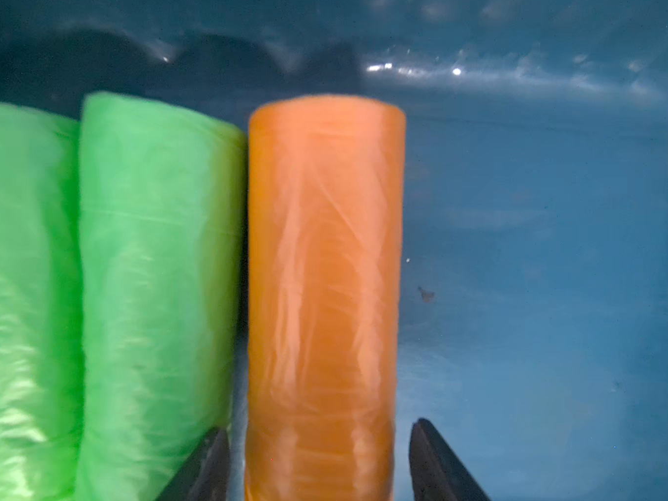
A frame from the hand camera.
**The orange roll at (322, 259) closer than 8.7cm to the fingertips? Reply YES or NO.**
YES.

